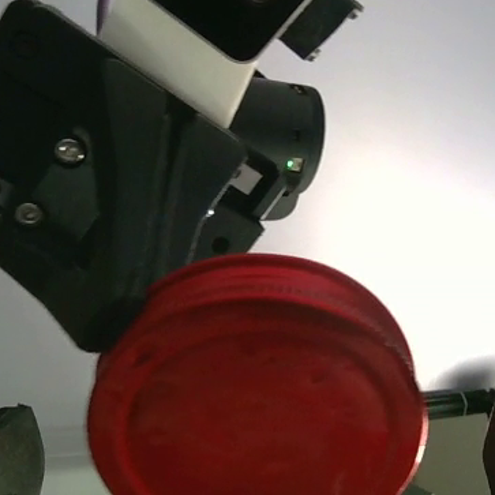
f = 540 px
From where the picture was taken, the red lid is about 3.8 in away.
